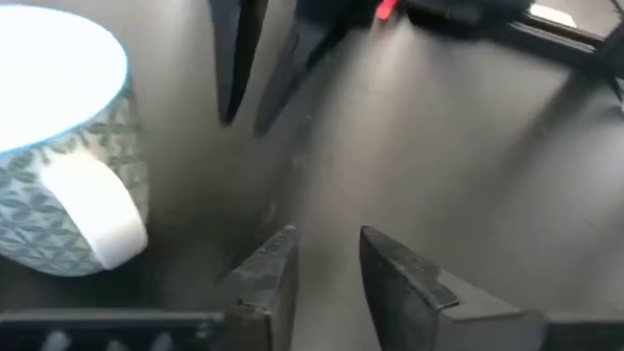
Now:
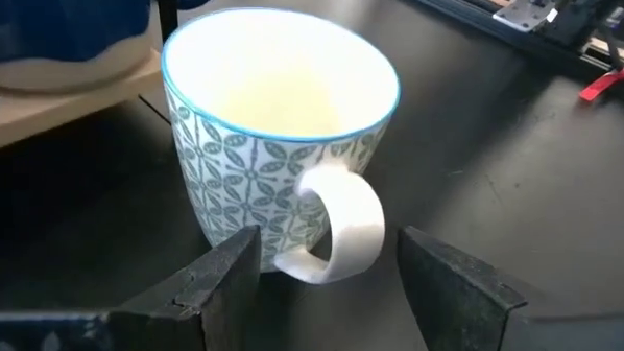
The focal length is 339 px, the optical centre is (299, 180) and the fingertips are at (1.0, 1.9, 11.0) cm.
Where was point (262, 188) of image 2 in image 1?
[9, 204]
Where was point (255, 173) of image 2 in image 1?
out of view
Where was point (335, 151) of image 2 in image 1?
[61, 150]
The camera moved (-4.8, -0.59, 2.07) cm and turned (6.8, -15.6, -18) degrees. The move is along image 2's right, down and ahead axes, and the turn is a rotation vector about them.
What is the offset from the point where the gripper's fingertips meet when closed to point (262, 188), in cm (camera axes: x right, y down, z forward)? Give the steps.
Same point in image 1: (9, 204)
Lens distortion: small
Without the rotation = (9, 204) rotated by (-6.8, 15.6, 18) degrees = (140, 174)
Parallax in x = 140 - 262 = -122 px
Pixels from centre = 140 - 299 = -159 px
Depth = (focal length * move right - pixels from centre * move ahead) / parallax = (339 * (-4.8) - (-159) * 2.07) / (-122) = (-1627.2 - (-329.13)) / (-122) = -1298.07 / (-122) = 10.6 cm
Right of the camera = (x - centre x) * depth / focal length = (262 - 299) * 10.6 / 339 = -1.2 cm
Down from the camera = (y - centre y) * depth / focal length = (188 - 180) * 10.6 / 339 = 0.3 cm
Offset = (right, down, depth) - fingertips = (-1.2, 0.3, 10.6) - (1.0, 1.9, 11.0) = (-2.2, -1.6, -0.4) cm
Would closing now pinch that exact spot? maybe
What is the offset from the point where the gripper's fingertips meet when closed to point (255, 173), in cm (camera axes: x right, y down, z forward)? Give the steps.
Same point in image 1: out of view, so can't triangulate
Depth ≈ 10.7 cm
Right of the camera = (x - centre x) * depth / focal length = (255 - 299) * 10.7 / 339 = -1.4 cm
Down from the camera = (y - centre y) * depth / focal length = (173 - 180) * 10.7 / 339 = -0.2 cm
Offset = (right, down, depth) - fingertips = (-1.4, -0.2, 10.7) - (1.0, 1.9, 11.0) = (-2.4, -2.1, -0.3) cm
Would closing now pinch that exact spot? no
